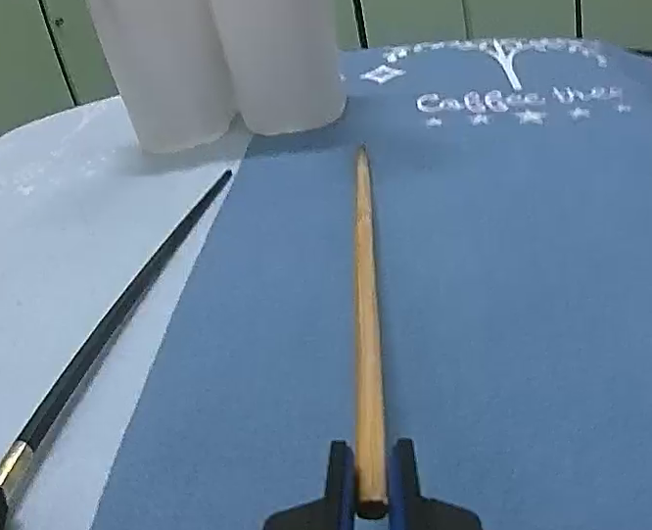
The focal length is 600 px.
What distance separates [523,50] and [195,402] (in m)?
0.36

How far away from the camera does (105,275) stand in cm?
27.5

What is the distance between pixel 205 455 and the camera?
17.5cm

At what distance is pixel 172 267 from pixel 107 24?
0.17 meters

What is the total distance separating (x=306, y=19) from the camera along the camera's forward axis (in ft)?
1.07

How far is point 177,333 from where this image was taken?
0.23 m

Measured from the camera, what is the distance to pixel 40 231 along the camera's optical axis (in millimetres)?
333

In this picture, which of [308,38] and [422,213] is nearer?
[422,213]

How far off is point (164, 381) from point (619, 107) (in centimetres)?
29.1

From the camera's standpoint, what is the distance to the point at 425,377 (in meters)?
0.18

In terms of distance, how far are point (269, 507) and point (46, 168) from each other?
0.36 meters

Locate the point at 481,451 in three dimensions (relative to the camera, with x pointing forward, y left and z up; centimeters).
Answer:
(15.7, -4.3, -5.1)

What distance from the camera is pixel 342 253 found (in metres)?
0.25

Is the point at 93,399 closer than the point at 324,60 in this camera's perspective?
Yes

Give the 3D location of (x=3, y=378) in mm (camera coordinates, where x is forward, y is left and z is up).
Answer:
(228, 139, -46)

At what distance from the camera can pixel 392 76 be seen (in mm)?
415

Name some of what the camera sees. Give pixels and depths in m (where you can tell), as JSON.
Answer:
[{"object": "light wooden chopstick", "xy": [364, 300]}, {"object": "white cups", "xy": [221, 45], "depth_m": 0.348}, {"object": "darker blue mat", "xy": [563, 311], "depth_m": 0.195}, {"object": "black chopstick", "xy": [97, 341], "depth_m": 0.228}]

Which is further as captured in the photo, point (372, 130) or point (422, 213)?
point (372, 130)
